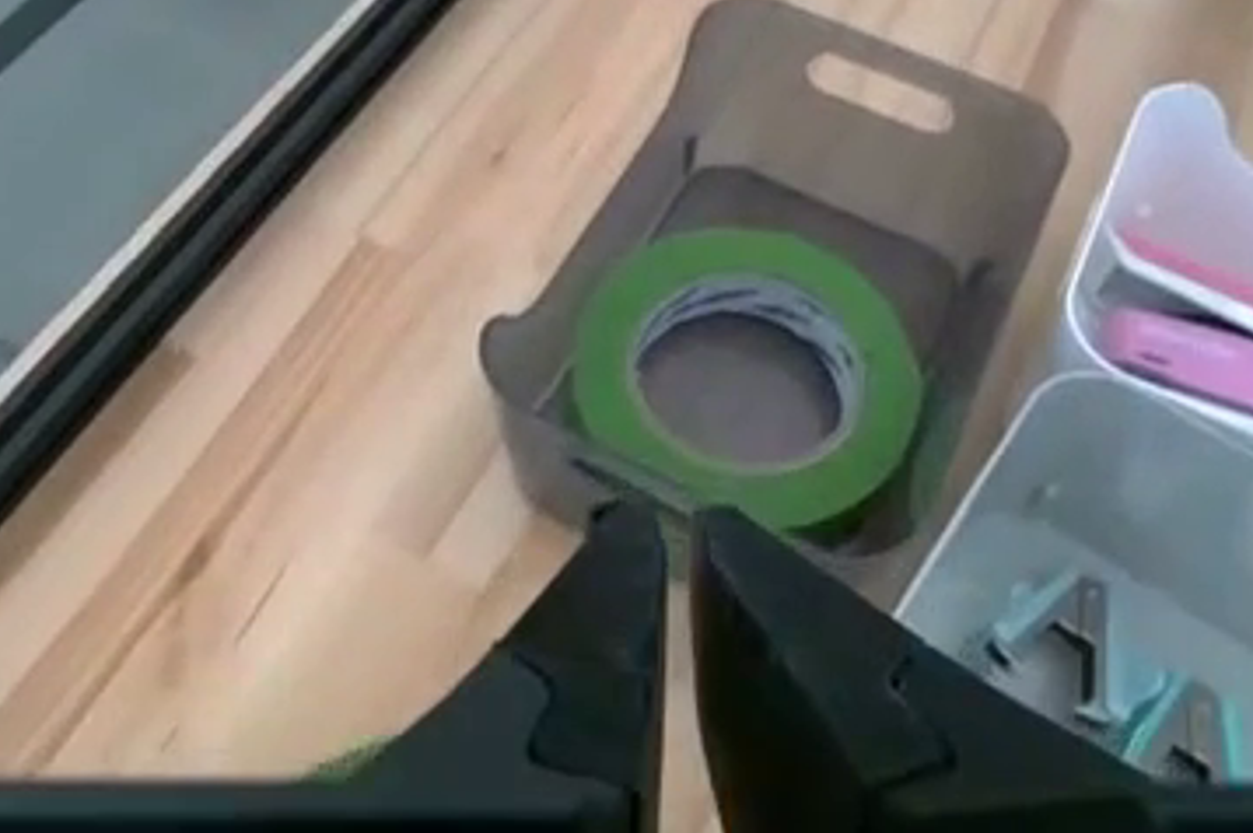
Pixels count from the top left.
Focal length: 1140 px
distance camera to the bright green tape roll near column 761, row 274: 41.4 centimetres
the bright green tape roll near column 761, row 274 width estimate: 11.9 centimetres
